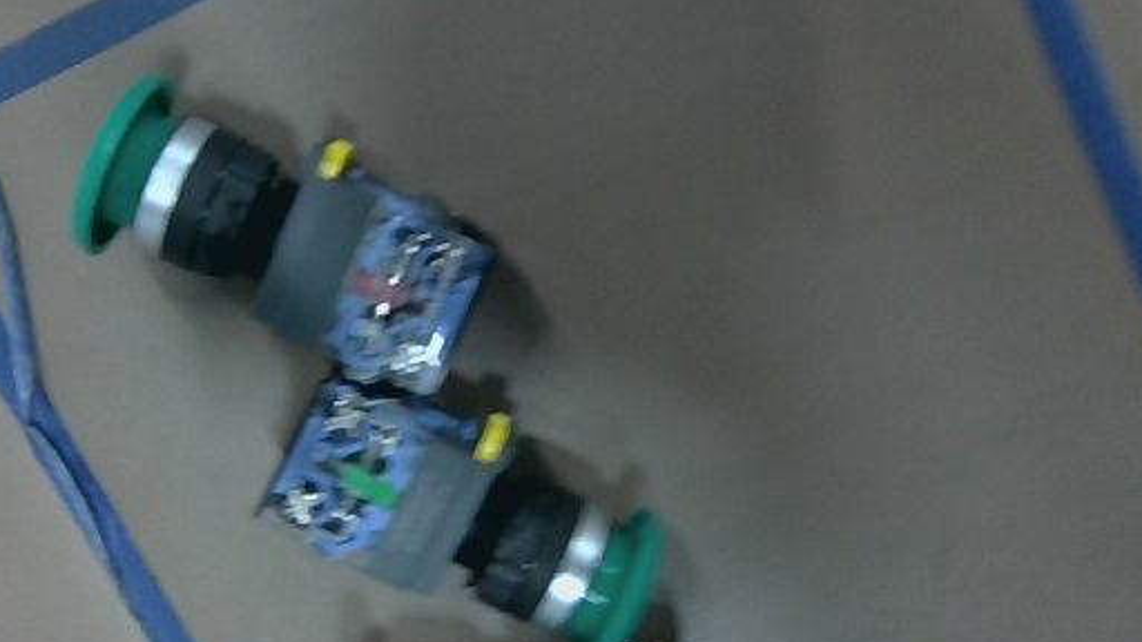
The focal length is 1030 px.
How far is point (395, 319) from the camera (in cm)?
19.9
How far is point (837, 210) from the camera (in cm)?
22.4
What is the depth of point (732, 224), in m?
0.225
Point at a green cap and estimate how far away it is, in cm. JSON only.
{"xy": [132, 139], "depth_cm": 19.5}
